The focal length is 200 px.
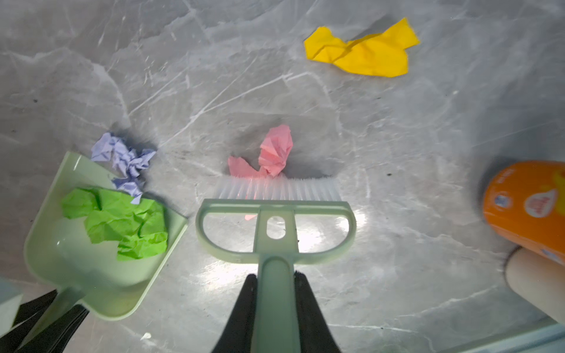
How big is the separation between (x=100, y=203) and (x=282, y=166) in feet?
0.594

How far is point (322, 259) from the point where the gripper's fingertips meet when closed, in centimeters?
2.7

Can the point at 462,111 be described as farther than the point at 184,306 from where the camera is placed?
No

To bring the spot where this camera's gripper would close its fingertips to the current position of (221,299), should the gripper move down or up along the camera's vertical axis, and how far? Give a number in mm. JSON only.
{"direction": "down", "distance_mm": 76}

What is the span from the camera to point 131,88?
183 mm

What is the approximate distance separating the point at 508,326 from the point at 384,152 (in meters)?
0.204

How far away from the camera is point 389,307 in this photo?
0.197 meters

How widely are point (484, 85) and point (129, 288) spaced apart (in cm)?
38.1

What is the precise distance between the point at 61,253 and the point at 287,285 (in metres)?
0.272

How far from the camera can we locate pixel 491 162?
0.564 feet

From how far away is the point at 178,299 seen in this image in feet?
0.695

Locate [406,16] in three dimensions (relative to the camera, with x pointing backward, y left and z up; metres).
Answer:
(-0.161, -0.106, 0.117)

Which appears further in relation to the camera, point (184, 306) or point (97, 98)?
point (184, 306)

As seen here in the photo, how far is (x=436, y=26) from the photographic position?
0.160 metres

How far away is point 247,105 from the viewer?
0.179 meters

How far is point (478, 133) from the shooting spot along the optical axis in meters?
0.169

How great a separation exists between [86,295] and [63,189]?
103 millimetres

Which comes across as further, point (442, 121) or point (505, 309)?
point (505, 309)

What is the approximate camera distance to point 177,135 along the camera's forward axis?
0.612 ft

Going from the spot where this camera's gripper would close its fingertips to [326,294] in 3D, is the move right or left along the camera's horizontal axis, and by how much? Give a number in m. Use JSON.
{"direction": "right", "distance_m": 0.052}

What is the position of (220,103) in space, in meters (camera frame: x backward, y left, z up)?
(-0.180, 0.050, 0.057)

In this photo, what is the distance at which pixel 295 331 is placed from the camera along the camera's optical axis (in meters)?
0.062

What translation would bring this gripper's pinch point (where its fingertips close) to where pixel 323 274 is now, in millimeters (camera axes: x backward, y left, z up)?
(-103, -48, -47)

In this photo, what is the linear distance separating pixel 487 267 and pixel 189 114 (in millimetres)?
309

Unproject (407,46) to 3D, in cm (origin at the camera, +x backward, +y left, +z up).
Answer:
(-15.9, -10.6, 9.4)
